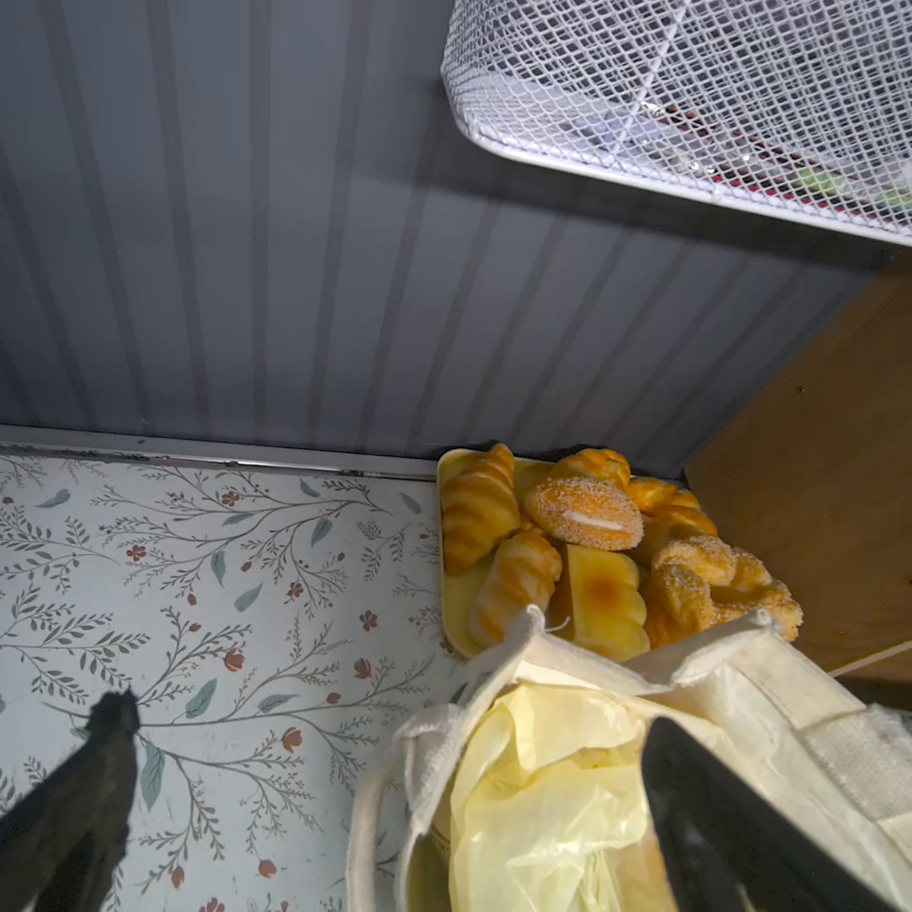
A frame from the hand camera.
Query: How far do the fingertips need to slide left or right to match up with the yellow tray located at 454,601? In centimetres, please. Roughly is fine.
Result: right: 7
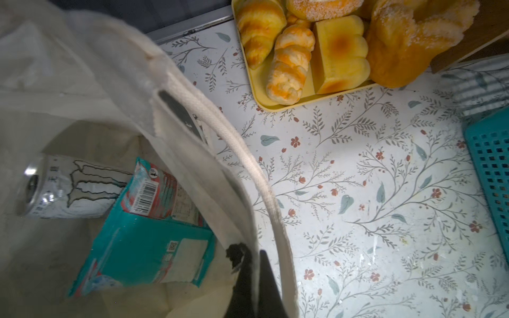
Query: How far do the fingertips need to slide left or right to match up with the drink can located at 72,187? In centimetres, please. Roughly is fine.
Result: left: 16
